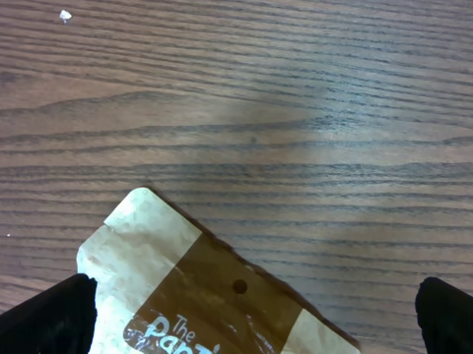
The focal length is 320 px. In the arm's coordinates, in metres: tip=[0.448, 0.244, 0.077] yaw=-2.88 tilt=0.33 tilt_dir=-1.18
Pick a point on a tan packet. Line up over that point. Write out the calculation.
Tan packet: at (186, 303)
Going straight down, the gripper lands at: (270, 224)
Offset right in the image ≈ -0.041 m
Offset up in the image ≈ -0.036 m
Image right, in the arm's axes = (cos(yaw), sin(yaw)) = (cos(-2.88), sin(-2.88)) = (-0.966, -0.259)
Image up, in the arm's axes = (-sin(yaw), cos(yaw)) = (0.259, -0.966)
Move = offset right × image right + offset up × image up = -0.041 × (-0.966, -0.259) + (-0.036) × (0.259, -0.966) = (0.030, 0.045) m
New position = tip + move = (0.448, 0.244) + (0.030, 0.045) = (0.478, 0.289) m
Distance to move = √(0.030² + 0.045²) = 0.054 m
Lined up before the move (within 0.02 m)? 0.054 ≥ 0.02, so no
